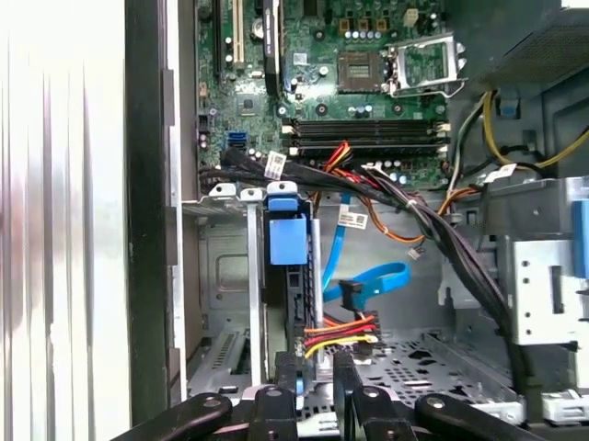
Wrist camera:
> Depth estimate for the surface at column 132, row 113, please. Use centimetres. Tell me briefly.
19.2 cm, roughly.
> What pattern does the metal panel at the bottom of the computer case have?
Many small punched holes
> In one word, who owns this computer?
Unknown
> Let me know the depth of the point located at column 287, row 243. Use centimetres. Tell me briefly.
It's about 21.1 cm away.
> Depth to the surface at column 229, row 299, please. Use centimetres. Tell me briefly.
Estimated at 35.9 cm.
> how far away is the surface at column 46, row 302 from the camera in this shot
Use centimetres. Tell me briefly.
35.9 cm or so.
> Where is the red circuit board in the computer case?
The circuit board is green, not red
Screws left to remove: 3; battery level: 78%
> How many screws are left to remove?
3 screws
